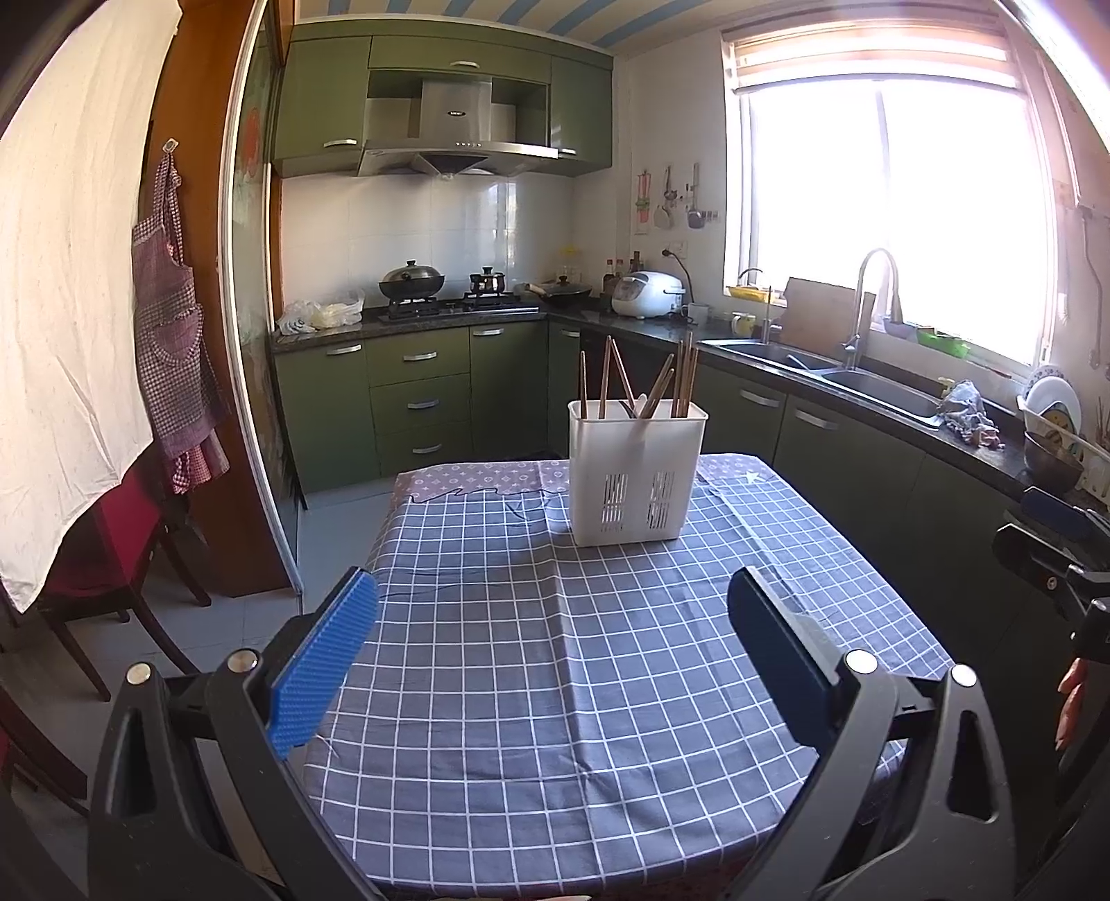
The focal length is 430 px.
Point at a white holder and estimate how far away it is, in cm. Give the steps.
Position in the image: (635, 479)
Edge pixels: (569, 473), (695, 470)
Apparent size = sqrt((695 - 569)**2 + (473 - 470)**2) = 126 px
Physical size ~ 13.9 cm
Distance = focal length * physical size / apparent size = 430 * 13.9 / 126 = 47.4 cm
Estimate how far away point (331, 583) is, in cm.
136.3
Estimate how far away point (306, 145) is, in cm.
125.5
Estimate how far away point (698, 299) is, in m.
1.820
